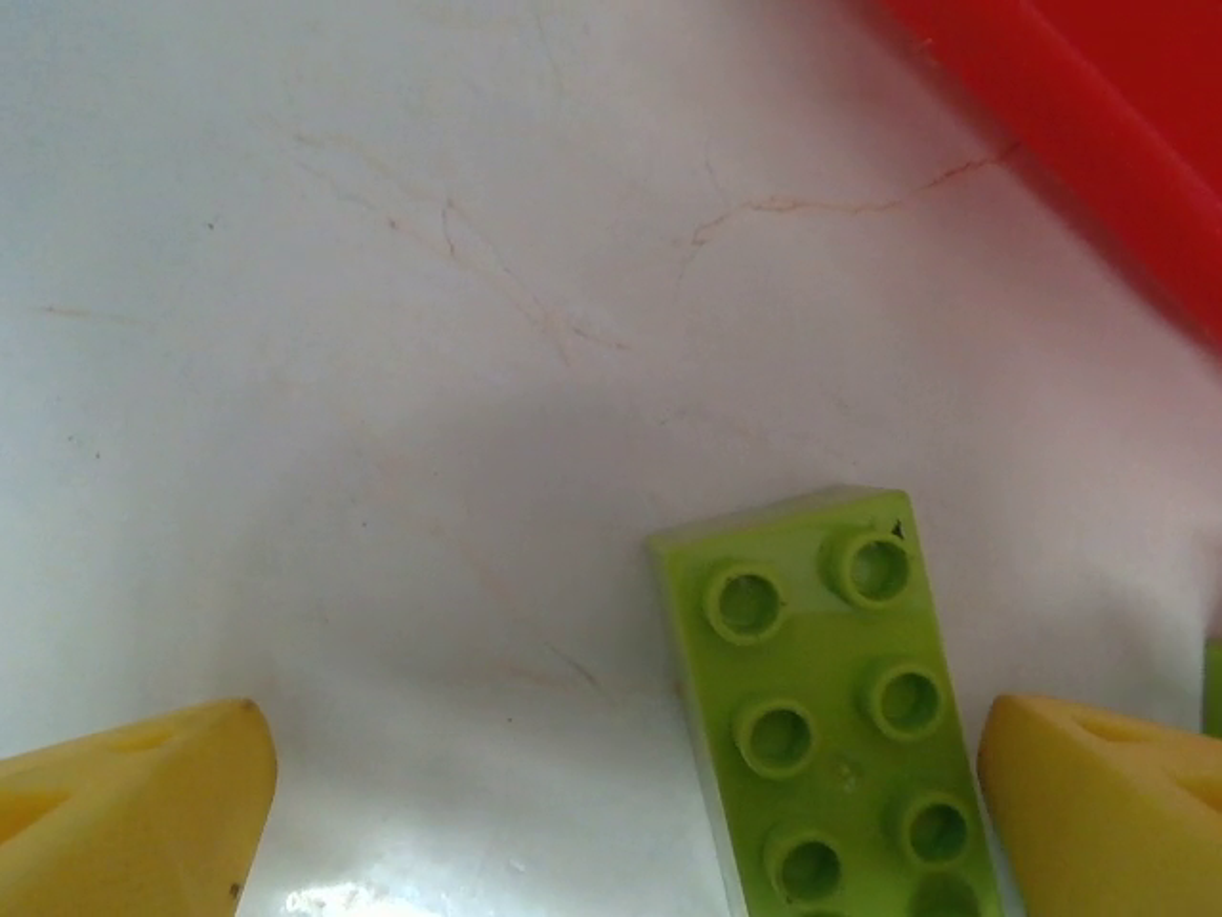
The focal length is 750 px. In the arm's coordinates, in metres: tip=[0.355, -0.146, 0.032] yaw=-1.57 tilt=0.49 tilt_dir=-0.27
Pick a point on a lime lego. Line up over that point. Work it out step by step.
Lime lego: pixel (831, 709)
Going straight down, the gripper lands at: (609, 700)
Error right in the picture ~ 0.024 m
Error up in the picture ~ 0.005 m
Picture right, in the arm's axes = (cos(yaw), sin(yaw)) = (cos(-1.57), sin(-1.57)) = (0.001, -1.000)
Picture up, in the arm's axes = (-sin(yaw), cos(yaw)) = (1.000, 0.001)
Move = error right * picture right + error up * picture up = 0.024 * (0.001, -1.000) + 0.005 * (1.000, 0.001) = (0.005, -0.024) m
Goal = tip + move = (0.355, -0.146) + (0.005, -0.024) = (0.360, -0.170) m
Distance to move = sqrt(0.005**2 + (-0.024)**2) = 0.025 m
Lined up before moving (within 0.02 m)? 0.025 >= 0.02, so no
